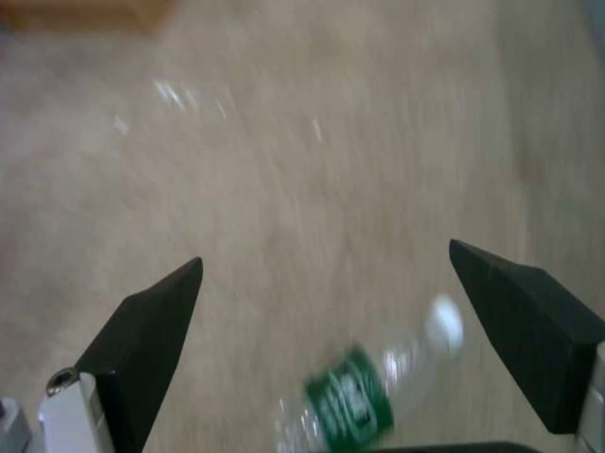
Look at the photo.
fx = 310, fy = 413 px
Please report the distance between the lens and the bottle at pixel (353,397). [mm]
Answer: ~224 millimeters.
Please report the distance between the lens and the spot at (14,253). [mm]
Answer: ~395 millimeters.
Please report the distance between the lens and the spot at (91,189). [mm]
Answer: ~425 millimeters.
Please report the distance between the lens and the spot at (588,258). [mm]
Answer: ~300 millimeters.
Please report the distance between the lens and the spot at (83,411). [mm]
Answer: ~63 millimeters.
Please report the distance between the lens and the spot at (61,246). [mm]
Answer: ~390 millimeters.
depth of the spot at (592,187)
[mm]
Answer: ~330 millimeters.
